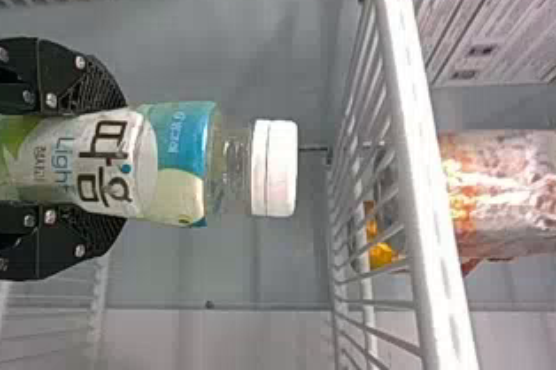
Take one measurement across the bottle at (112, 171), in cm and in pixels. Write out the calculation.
True span ≈ 4.1 cm
Opposite edges: (112, 110), (112, 215)
Apparent span = 215 - 110 = 105 px
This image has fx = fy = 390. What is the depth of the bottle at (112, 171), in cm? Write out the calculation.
Distance = focal length · true span / apparent span = 390 · 4.1 / 105 = 15.2 cm
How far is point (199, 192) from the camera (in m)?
0.138
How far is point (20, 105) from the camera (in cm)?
12.6
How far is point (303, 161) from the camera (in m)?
0.509
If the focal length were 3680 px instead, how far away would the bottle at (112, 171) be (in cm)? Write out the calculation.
Distance = focal length · true span / apparent span = 3680 · 4.1 / 105 = 143.7 cm
